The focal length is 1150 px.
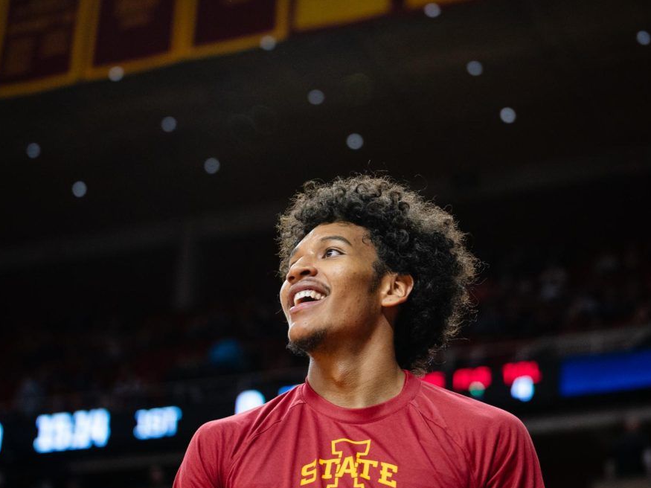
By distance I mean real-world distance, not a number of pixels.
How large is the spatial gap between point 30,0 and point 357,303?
12681 mm

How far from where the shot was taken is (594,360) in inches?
569

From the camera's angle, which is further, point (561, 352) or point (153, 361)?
point (153, 361)

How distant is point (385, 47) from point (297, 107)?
2.52 meters

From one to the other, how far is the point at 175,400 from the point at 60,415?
1.87 m

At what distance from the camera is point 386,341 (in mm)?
2862

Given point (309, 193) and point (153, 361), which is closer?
point (309, 193)

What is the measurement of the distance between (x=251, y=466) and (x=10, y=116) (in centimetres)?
1768

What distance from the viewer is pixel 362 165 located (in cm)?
2073

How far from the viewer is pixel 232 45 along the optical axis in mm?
13241

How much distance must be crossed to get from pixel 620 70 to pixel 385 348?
15492 millimetres

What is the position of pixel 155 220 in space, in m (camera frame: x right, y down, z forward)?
(-3.59, -0.49, 24.21)

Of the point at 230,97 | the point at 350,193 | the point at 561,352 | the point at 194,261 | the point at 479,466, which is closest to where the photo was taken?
the point at 479,466

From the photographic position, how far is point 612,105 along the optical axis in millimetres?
18685

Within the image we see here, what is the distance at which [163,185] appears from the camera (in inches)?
883

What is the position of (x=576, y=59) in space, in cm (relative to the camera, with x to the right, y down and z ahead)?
(377, -277, 1716)

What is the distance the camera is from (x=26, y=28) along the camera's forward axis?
14.3 m

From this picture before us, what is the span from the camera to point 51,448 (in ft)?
56.1

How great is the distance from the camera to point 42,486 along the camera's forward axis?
1778 cm

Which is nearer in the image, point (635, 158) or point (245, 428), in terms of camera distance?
point (245, 428)

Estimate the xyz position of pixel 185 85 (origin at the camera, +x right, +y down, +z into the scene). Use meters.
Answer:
(-2.22, -2.51, 18.29)

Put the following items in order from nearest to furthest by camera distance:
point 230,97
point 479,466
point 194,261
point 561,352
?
1. point 479,466
2. point 561,352
3. point 230,97
4. point 194,261

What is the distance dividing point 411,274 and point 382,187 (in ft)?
0.87
